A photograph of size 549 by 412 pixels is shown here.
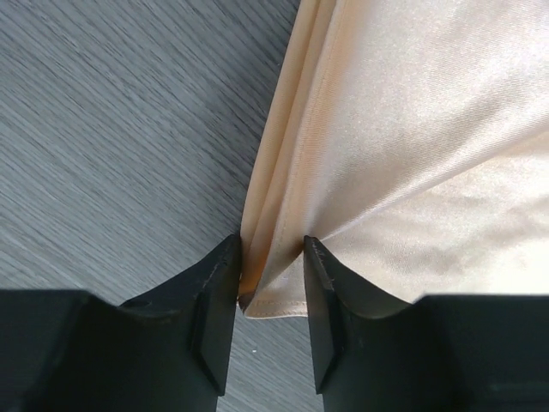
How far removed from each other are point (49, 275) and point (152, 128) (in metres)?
0.088

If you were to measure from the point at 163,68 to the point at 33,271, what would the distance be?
113mm

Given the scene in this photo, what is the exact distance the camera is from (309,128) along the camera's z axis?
0.131 metres

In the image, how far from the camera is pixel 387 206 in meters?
0.145

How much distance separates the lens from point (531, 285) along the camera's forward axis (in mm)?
164

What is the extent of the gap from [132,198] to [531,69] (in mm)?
168

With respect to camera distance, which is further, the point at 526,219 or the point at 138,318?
the point at 526,219

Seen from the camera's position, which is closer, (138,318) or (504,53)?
(138,318)

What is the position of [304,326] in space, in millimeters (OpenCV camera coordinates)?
(14, 61, 169)

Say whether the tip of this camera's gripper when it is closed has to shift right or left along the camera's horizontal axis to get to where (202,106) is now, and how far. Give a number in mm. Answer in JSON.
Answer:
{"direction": "left", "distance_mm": 26}

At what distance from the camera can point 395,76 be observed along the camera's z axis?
12.8cm

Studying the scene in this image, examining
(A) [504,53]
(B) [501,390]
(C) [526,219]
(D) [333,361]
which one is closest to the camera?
(B) [501,390]

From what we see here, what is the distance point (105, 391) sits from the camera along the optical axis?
43mm

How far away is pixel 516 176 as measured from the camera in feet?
0.471

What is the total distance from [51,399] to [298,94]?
116 millimetres

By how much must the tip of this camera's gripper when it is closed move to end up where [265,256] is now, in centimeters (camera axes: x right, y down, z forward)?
(-0.2, 0.4, -0.4)

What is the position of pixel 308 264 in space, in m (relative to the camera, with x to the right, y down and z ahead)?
(0.013, 0.023, 0.131)

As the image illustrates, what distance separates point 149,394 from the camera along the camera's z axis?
0.057 metres

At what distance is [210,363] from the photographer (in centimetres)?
9.0

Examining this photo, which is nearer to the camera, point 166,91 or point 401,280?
point 166,91

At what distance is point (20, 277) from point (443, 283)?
0.202 meters

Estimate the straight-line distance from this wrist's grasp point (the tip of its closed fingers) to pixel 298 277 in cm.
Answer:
2.2

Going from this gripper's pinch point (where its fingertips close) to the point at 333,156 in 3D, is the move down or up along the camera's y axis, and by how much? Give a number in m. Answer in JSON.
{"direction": "up", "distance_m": 0.038}

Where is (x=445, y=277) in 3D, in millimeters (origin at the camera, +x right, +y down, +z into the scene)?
(82, 35, 161)

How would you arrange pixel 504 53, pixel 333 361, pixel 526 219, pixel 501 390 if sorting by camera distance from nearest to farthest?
1. pixel 501 390
2. pixel 333 361
3. pixel 504 53
4. pixel 526 219

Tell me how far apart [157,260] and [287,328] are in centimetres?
7.2

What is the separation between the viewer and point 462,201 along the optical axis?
0.147 m
